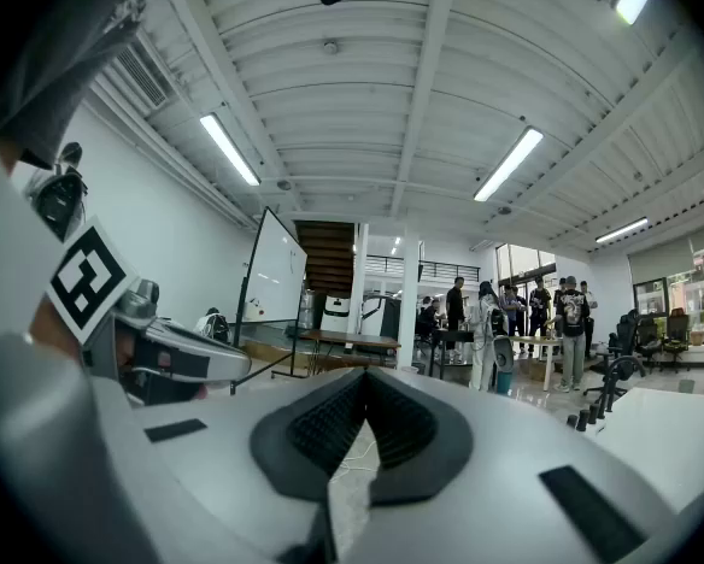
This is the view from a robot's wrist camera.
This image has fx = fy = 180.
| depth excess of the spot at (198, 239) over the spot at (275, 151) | 1.26 meters. |
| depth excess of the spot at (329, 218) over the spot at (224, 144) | 1.88 meters. |
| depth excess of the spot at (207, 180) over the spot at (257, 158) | 0.50 meters. |
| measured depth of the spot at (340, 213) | 3.17 meters. |
